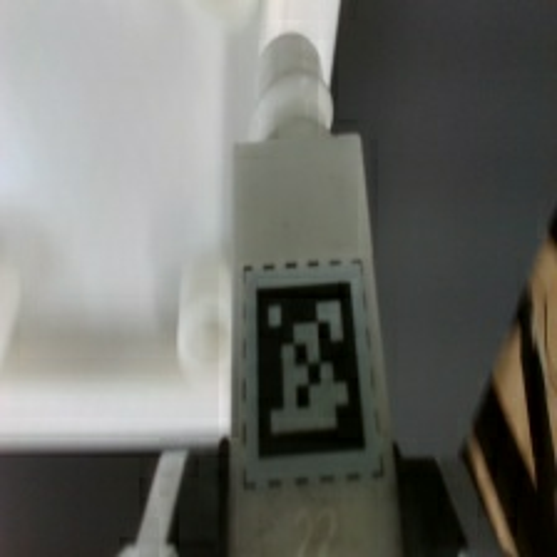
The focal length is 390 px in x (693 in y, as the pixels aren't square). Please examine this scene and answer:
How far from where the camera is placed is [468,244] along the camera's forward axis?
23.2cm

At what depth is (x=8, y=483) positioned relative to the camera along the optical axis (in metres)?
0.248

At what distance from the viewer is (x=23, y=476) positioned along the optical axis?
0.813ft

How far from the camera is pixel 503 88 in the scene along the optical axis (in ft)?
0.661

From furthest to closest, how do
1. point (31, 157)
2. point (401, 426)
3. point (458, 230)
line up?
point (401, 426)
point (458, 230)
point (31, 157)

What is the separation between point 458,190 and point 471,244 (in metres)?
0.025

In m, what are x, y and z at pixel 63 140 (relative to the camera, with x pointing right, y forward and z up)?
(-0.099, 0.179, 0.034)

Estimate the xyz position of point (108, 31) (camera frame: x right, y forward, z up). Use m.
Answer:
(-0.074, 0.167, 0.058)

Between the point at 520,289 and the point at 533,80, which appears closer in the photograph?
the point at 533,80

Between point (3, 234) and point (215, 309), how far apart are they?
0.338 ft

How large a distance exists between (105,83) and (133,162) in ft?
0.075

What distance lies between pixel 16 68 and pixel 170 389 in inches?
4.42

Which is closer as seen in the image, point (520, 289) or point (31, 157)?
point (31, 157)

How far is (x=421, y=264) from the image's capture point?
0.232 metres

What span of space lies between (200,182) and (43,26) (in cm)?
7.3

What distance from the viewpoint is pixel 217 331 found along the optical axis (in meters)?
0.211

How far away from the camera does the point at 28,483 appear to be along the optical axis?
0.250 meters

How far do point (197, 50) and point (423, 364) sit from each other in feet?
0.592

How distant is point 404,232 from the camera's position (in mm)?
223

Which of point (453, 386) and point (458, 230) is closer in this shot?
point (458, 230)

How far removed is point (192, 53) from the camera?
0.571 feet

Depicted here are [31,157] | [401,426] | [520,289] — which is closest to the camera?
[31,157]

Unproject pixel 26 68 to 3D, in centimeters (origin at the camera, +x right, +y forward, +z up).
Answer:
(-10.9, 16.7, 4.9)
